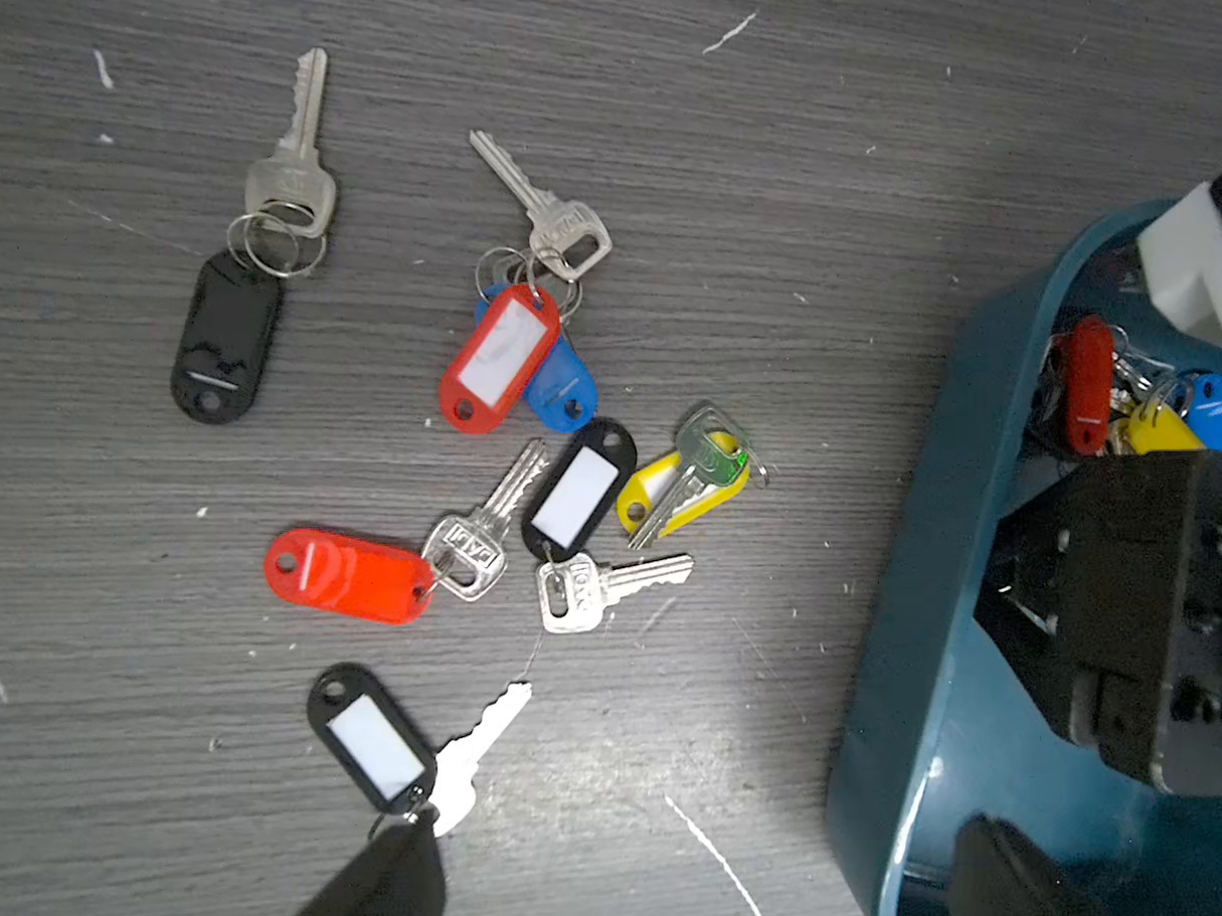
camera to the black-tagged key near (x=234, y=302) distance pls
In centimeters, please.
19.8 centimeters
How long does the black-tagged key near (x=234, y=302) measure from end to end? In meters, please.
0.045 meters
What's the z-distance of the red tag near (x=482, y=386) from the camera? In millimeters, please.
210 millimeters
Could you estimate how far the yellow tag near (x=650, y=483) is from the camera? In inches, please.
9.0 inches
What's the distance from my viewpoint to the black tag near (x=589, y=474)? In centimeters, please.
22.3 centimeters
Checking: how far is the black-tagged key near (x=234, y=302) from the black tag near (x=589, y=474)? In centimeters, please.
11.4 centimeters
